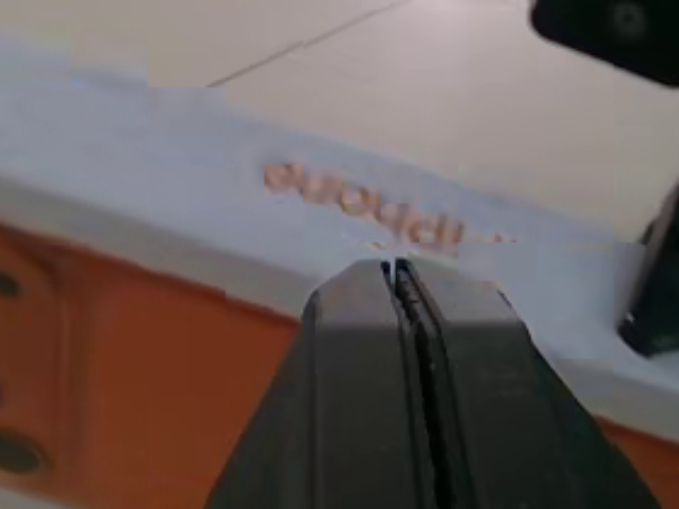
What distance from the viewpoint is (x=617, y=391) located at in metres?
0.132

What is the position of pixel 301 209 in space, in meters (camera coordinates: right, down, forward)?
(-0.005, -0.007, 0.139)

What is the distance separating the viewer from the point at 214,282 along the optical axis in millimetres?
140

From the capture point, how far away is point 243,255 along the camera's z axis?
0.438ft

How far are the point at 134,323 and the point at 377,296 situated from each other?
7.5 cm

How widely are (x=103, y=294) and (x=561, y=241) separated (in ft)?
0.230

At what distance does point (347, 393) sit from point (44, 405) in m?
0.123

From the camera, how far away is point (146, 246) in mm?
137

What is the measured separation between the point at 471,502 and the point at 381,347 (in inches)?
0.64

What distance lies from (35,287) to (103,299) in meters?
0.012

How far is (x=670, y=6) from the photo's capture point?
0.202m

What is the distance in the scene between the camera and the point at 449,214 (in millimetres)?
143

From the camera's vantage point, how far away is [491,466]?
6.5 centimetres

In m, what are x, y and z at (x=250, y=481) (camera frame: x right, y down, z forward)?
(-0.006, 0.016, 0.068)

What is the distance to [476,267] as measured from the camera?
13.6 centimetres

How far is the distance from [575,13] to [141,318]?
0.389ft

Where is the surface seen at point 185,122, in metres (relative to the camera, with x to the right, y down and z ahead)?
(-0.024, -0.020, 0.146)

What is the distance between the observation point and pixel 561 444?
6.9cm
